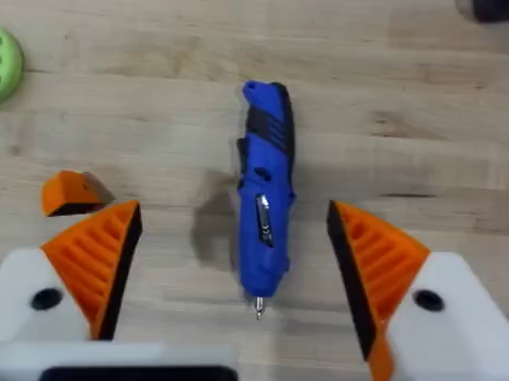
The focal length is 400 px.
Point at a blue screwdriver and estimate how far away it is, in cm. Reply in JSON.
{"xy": [267, 142], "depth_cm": 37.2}
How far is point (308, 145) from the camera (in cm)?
40.9
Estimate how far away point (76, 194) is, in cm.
35.4
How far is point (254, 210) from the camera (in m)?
0.37
